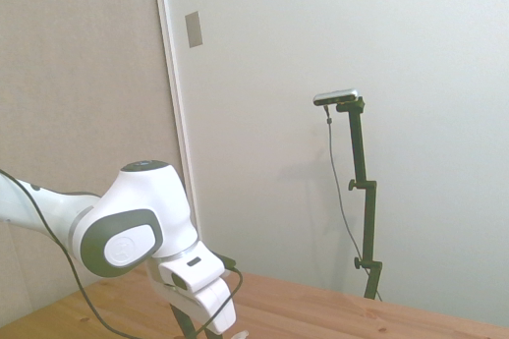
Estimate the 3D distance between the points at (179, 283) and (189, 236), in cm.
6.9
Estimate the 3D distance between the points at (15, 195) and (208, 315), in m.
0.311
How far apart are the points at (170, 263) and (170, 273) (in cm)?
1.4
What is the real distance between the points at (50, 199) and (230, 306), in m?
0.298
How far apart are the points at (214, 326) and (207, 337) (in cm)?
7.3
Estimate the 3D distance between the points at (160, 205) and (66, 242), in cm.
13.8
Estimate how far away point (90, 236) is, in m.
0.478
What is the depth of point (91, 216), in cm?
49.4
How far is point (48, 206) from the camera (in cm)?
55.1
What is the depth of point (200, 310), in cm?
57.4
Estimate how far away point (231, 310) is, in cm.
56.2
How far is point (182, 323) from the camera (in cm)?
68.6
